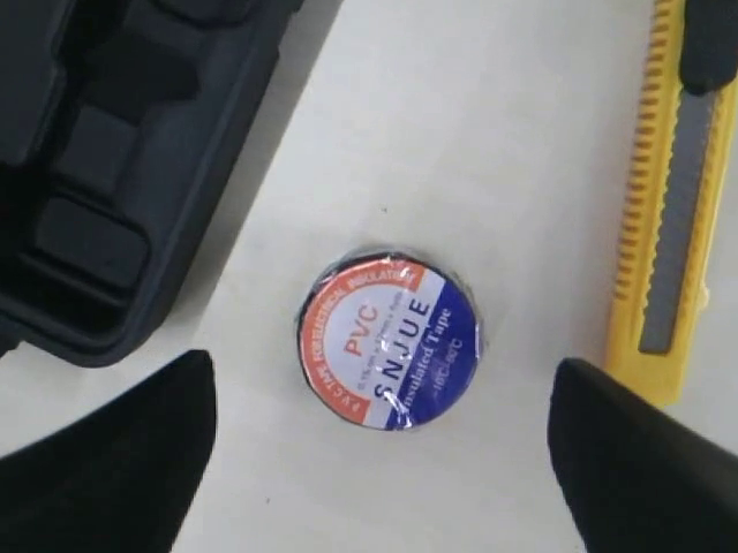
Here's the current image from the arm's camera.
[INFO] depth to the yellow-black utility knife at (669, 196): 6.3 inches
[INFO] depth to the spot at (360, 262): 6.3 inches
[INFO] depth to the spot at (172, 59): 6.5 inches
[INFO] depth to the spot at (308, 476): 7.4 inches
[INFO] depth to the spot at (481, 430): 7.1 inches
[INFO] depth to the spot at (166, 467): 3.4 inches
